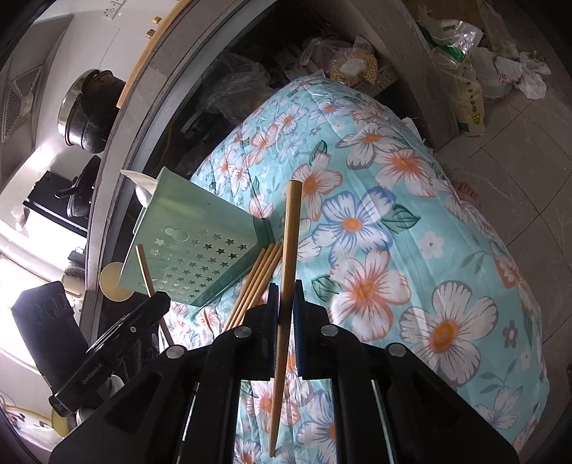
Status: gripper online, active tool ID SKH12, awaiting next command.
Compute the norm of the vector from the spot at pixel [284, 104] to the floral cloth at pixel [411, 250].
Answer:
It's about 12.8 inches.
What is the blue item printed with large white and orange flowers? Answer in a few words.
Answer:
A floral tablecloth.
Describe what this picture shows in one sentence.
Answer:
A black gripper is over a table with a blue flowery cloth, where a green container with star-shaped holes lies on its side near several wooden sticks, with plastic bags and a tiled floor in the background.
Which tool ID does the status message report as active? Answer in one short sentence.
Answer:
The active tool ID is SKH12.
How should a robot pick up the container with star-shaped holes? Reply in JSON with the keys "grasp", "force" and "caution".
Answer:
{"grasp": "pinch the wall at the open rim", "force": "gentle but firm", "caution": "keep it steady so that anything inside does not fall out"}
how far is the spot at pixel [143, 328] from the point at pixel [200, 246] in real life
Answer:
About 4.3 inches.
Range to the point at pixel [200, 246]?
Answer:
The point at pixel [200, 246] sits about 9.0 inches away.
